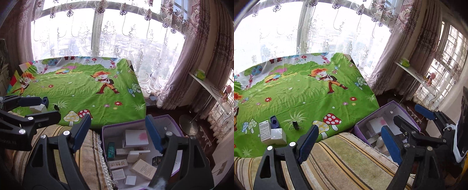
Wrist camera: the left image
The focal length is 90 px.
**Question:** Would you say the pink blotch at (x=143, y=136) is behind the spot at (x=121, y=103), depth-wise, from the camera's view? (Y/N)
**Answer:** N

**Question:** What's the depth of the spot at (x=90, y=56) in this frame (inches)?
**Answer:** Relative to the camera, the spot at (x=90, y=56) sits at a depth of 30.1 in.

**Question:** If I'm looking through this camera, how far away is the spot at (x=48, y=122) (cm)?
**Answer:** From the viewpoint of this photo, the spot at (x=48, y=122) is 7.8 cm away.

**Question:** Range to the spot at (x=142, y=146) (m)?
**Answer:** The spot at (x=142, y=146) lies at roughly 0.297 m from the camera.

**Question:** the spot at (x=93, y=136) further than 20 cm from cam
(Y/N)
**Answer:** Y

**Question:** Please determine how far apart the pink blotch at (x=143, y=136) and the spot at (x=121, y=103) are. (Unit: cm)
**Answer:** The 3D distance between the pink blotch at (x=143, y=136) and the spot at (x=121, y=103) comes to 17.1 cm.

